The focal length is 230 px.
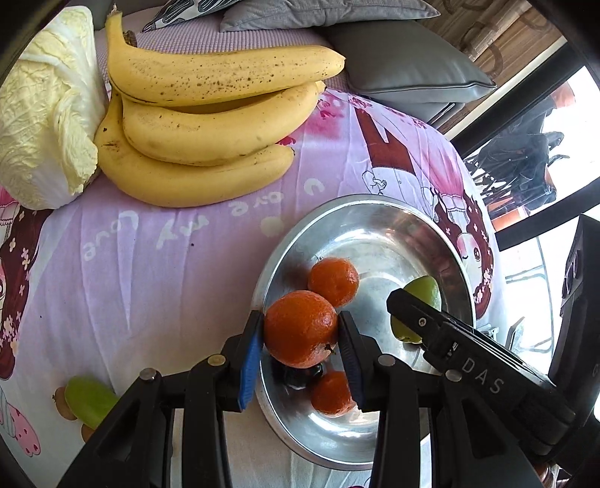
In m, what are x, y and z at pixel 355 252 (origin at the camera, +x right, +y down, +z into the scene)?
(0.048, 0.007, 0.197)

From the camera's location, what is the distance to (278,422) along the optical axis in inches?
4.17

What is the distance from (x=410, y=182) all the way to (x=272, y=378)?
0.869 feet

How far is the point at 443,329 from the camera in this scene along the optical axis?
0.079m

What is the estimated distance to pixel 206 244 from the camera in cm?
15.7

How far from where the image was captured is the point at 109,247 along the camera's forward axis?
127 mm

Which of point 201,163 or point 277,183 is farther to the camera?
point 277,183

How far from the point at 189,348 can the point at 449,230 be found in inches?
12.12

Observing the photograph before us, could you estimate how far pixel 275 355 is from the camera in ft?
0.336

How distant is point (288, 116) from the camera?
152mm

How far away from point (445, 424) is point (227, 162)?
0.590 feet

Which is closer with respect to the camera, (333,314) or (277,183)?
(333,314)

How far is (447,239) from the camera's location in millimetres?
203

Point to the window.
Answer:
(563, 124)

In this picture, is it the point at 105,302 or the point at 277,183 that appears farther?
the point at 277,183

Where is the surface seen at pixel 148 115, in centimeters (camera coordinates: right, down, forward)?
(-9.4, -8.3, 10.5)

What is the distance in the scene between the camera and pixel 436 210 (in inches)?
10.29

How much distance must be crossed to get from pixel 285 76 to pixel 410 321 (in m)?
0.178
